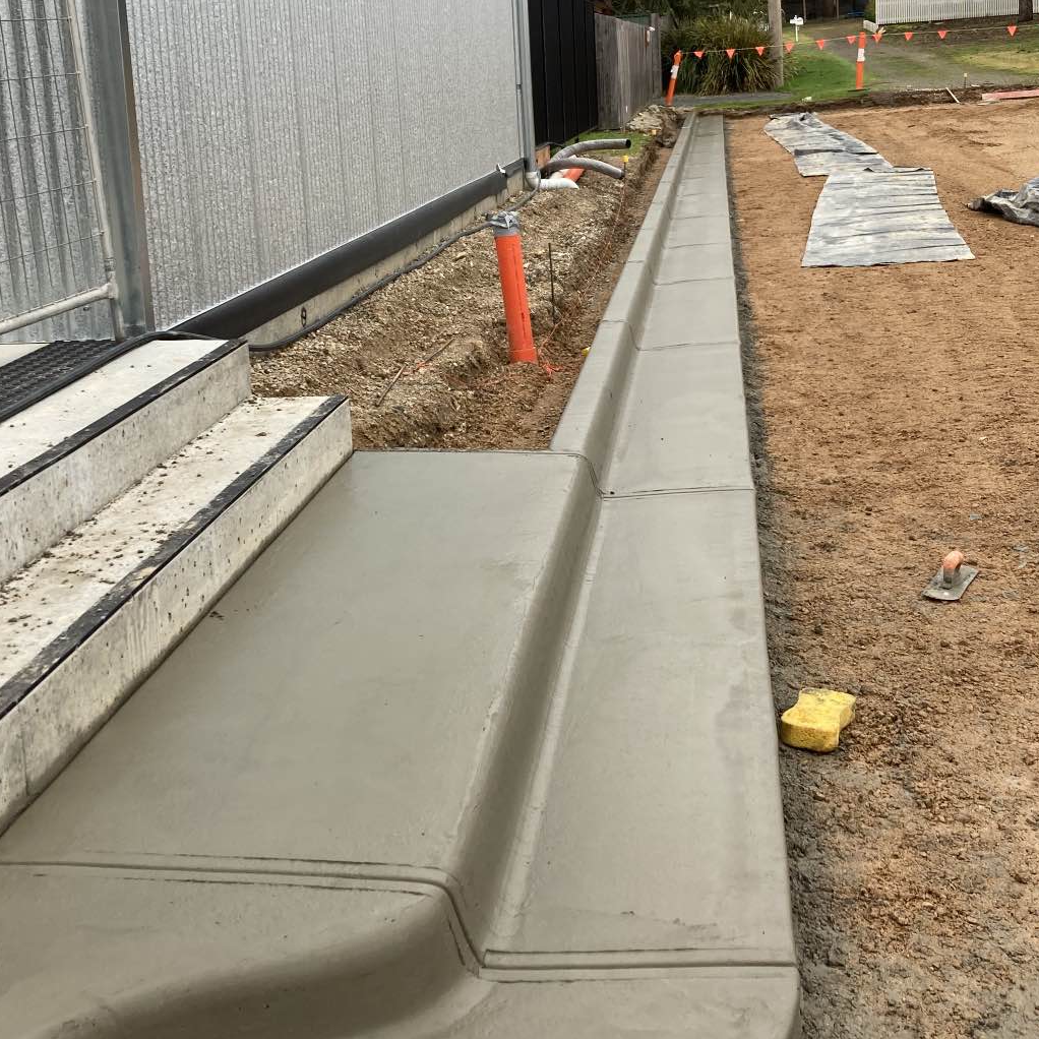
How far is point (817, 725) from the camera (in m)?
3.40
